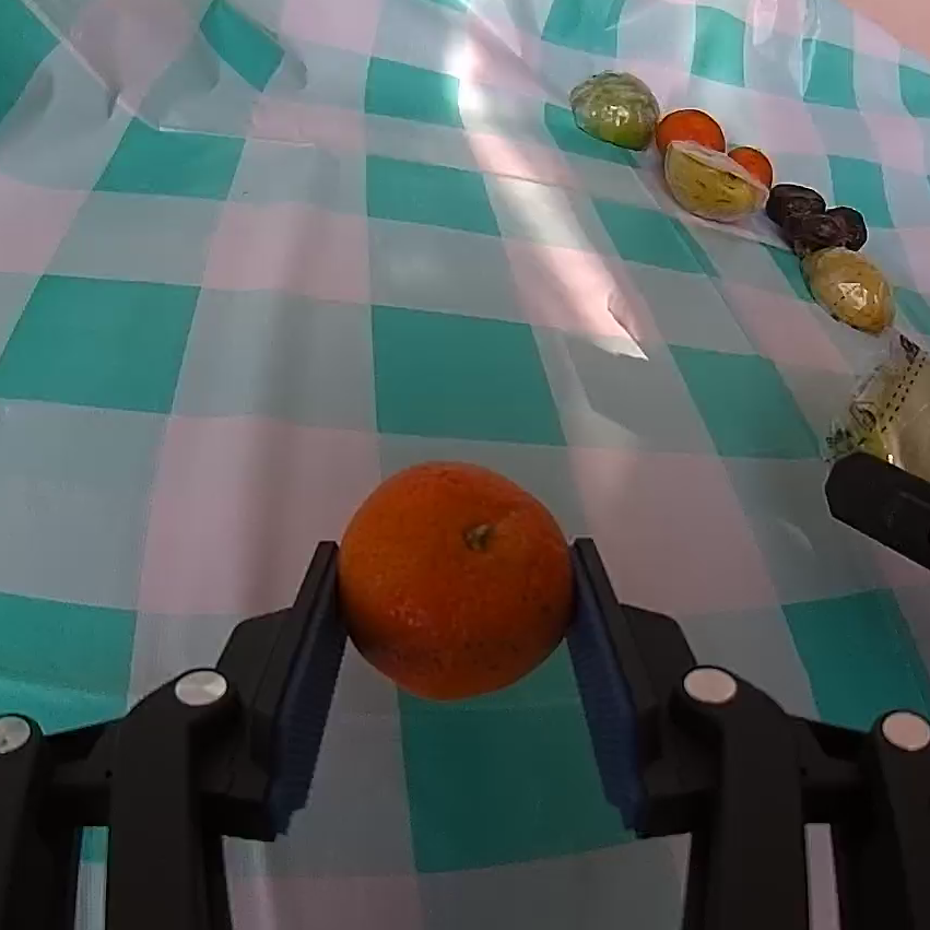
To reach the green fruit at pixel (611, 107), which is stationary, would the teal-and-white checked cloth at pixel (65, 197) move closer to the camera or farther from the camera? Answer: farther
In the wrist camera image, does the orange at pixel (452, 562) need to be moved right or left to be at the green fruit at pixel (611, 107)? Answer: right
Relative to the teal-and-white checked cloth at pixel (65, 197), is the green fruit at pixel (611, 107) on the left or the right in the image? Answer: right
